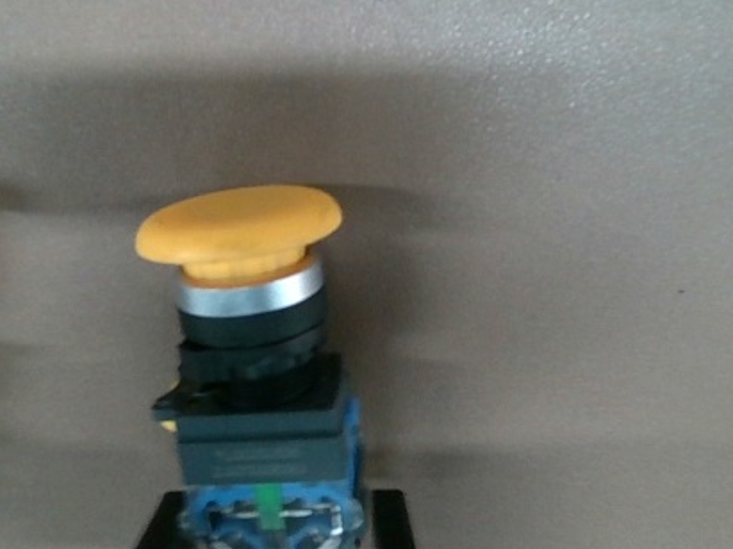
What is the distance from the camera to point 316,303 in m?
0.140

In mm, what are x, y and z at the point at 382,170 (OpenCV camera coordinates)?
(3, -22, 148)

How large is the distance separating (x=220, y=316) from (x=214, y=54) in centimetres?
5.5

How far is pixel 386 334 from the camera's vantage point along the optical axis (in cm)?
15.8

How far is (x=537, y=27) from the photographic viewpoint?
0.139 m

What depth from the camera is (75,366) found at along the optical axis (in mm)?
161

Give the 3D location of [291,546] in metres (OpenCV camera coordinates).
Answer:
(-0.015, 0.056, 0.140)

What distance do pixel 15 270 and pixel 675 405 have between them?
15.4 cm

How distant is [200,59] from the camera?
0.141m

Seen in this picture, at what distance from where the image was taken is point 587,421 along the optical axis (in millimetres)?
162

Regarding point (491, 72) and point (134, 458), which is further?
point (134, 458)

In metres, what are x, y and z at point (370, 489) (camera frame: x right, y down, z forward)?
(0.001, 0.052, 0.168)

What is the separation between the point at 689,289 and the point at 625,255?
1.6 cm

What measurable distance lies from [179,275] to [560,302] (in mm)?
82

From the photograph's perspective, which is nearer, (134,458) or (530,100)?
(530,100)

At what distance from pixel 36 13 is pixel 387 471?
0.422 ft

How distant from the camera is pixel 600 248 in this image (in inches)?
5.93

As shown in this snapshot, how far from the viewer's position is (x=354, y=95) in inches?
5.63

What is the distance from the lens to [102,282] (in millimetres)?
155

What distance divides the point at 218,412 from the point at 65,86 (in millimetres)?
76
